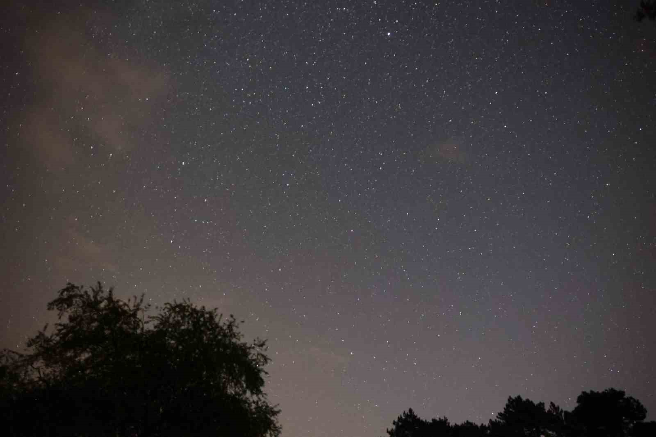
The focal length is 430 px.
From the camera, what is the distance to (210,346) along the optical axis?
2266 cm

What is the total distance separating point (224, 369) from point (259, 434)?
402 cm

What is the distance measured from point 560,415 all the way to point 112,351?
136 feet

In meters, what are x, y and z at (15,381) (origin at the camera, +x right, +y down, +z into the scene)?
(-15.07, 7.86, 20.69)

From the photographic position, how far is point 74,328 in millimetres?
21984

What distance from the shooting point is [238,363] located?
2348cm

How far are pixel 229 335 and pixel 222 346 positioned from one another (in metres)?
1.12

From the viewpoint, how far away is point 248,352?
24.7 metres

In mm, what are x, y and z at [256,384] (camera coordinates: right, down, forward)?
(-4008, 9368, 24156)

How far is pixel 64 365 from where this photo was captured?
21266 millimetres

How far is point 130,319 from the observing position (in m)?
22.7

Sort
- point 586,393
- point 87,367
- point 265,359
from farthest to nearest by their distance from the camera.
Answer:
1. point 586,393
2. point 265,359
3. point 87,367

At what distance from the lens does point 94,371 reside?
20.2 m

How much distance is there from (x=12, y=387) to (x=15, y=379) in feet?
1.56

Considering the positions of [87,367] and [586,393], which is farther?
[586,393]

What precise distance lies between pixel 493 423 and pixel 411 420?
1102 centimetres

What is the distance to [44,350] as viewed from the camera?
71.6 ft

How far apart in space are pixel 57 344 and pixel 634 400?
4254 cm

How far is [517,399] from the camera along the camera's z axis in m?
48.2

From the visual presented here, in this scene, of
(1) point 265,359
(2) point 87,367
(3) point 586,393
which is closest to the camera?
(2) point 87,367

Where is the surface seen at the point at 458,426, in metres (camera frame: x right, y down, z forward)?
(15.72, 25.08, 51.78)

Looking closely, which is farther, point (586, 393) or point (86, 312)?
point (586, 393)

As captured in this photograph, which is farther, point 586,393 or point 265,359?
point 586,393
